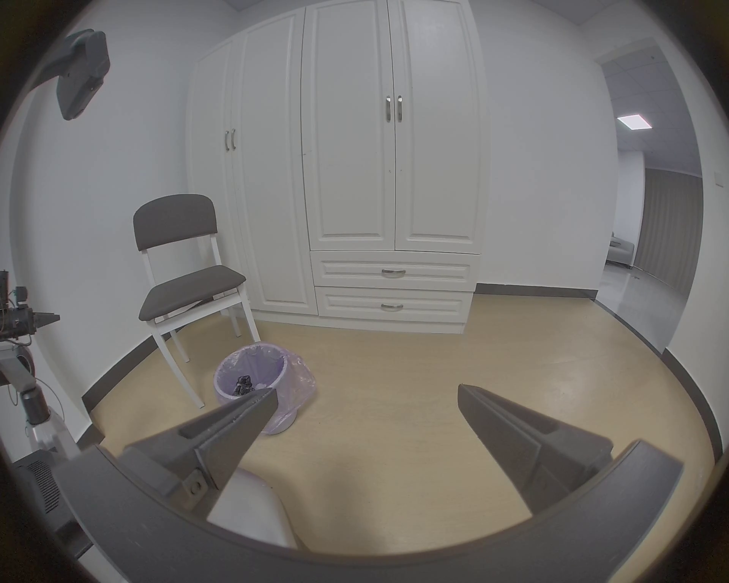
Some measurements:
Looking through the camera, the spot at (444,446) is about 19in away.
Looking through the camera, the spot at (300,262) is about 37in away.
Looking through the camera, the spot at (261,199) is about 33in away.
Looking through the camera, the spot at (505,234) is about 48in away.
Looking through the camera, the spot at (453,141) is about 25in away.
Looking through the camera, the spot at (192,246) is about 44in away.
